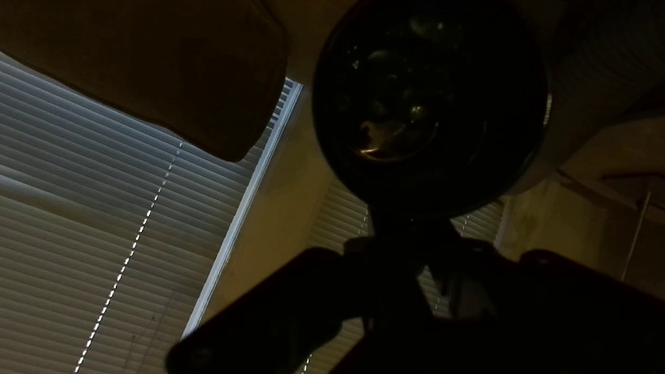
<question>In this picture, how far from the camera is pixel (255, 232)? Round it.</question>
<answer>Its depth is about 95 centimeters.</answer>
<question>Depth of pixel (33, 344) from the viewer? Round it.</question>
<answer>82 centimeters or so.</answer>
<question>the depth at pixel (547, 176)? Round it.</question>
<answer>It's 83 centimeters away.</answer>
